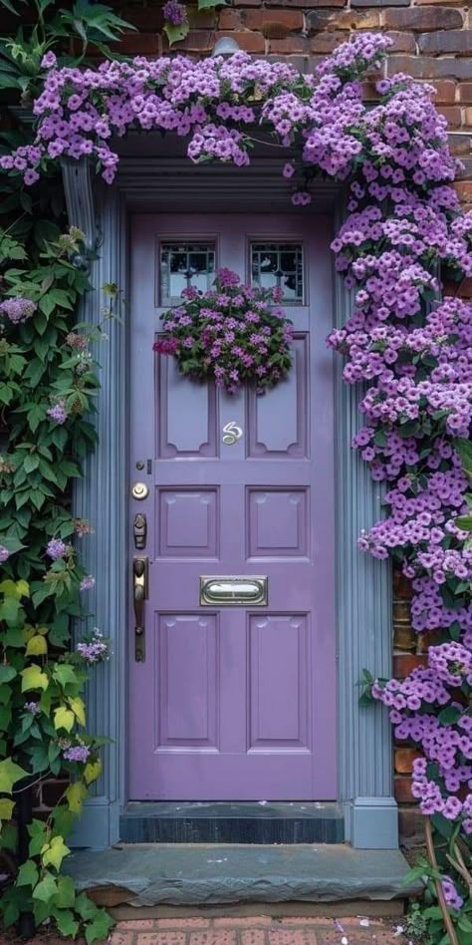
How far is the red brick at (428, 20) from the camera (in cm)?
256.6
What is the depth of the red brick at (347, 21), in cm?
256.2
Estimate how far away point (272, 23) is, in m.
2.553
